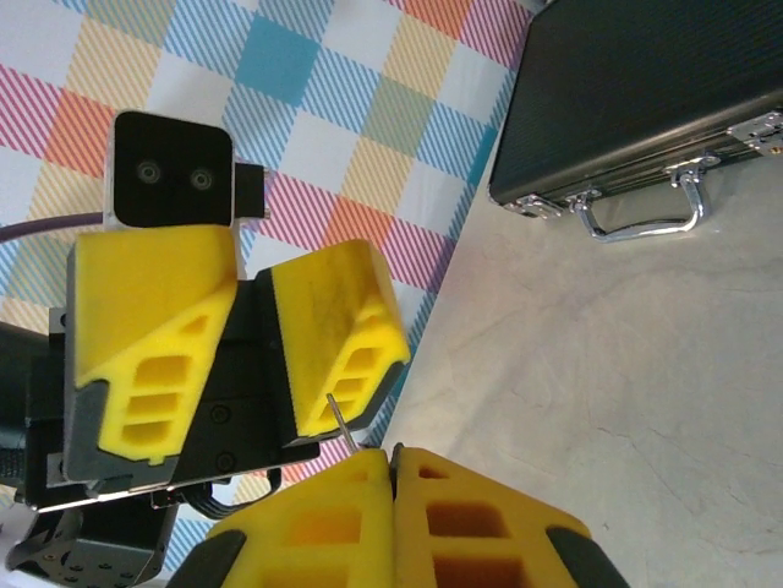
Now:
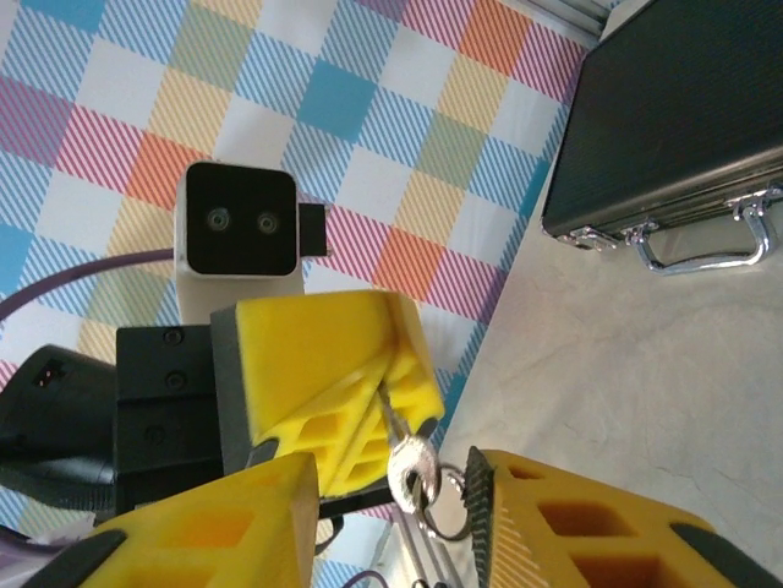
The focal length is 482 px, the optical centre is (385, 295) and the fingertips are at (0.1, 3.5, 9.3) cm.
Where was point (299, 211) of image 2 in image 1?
[235, 169]
